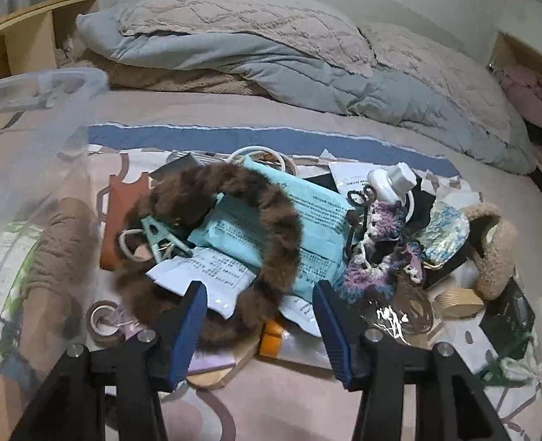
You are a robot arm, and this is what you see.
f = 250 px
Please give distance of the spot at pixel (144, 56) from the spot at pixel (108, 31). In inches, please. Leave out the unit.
5.2
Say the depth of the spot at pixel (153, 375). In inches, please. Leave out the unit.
2.4
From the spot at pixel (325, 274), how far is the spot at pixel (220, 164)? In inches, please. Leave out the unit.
4.8
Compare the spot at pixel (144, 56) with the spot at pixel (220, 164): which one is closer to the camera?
spot at pixel (220, 164)
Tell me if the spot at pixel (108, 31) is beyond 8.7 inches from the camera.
yes
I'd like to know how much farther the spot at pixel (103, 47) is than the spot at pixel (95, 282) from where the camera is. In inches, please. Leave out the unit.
6.9
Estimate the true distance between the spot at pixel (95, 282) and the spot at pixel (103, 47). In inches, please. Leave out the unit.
21.2
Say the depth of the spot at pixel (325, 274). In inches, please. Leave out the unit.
7.7
